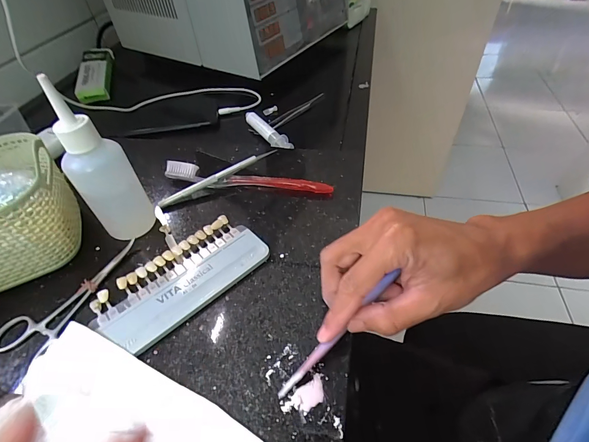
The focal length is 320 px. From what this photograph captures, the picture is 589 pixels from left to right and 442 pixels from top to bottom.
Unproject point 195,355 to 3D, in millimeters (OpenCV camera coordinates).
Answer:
(-72, 98, 235)

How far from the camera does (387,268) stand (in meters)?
0.205

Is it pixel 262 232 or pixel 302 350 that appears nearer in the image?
pixel 302 350

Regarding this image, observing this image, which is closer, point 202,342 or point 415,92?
point 202,342

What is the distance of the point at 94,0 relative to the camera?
27.89 inches

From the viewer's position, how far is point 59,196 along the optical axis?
0.283m

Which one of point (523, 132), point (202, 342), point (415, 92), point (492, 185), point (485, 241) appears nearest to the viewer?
point (485, 241)

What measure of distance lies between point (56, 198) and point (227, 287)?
0.165m

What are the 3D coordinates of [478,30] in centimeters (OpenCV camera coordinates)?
(57.1, -59.1, 100.1)

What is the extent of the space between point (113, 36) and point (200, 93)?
364 mm

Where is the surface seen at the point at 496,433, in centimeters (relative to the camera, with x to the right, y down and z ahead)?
(20.0, 21.1, 32.0)

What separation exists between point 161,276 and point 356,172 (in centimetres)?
22.8

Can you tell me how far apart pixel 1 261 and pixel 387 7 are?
3.017 feet

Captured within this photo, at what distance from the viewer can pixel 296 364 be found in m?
0.226

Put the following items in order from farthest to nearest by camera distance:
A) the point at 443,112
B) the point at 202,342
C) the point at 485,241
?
the point at 443,112 → the point at 202,342 → the point at 485,241

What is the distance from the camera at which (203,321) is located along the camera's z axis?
0.829 feet

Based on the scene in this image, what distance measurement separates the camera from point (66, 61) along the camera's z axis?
2.617 ft

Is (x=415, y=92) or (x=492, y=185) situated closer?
(x=415, y=92)

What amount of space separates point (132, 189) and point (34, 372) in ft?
0.501

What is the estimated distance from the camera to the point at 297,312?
25.3cm

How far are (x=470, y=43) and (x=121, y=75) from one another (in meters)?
1.011

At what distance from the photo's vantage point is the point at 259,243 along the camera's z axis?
0.294m

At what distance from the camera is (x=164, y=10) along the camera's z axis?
55.7 cm
